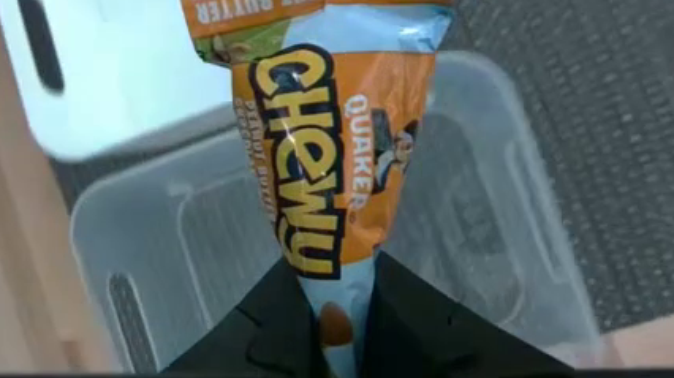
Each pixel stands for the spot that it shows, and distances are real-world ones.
The segment joining pixel (426, 247) and pixel (128, 179) has a length of 18 cm.
The distance separating pixel (595, 348) and pixel (418, 263) is roughly 9 cm.
Pixel (595, 348) is at a depth of 27 cm.
Between pixel (540, 358) and pixel (526, 5), the more distant from the lens is pixel (526, 5).
From the look of it, pixel (426, 247) is 28 cm from the camera.
Measured point to point, pixel (526, 5) and pixel (111, 54) are 23 cm apart.
Seen from the camera, pixel (111, 54) lies at a depth of 30 cm.
Pixel (418, 263) appears at a camera distance of 28 cm.
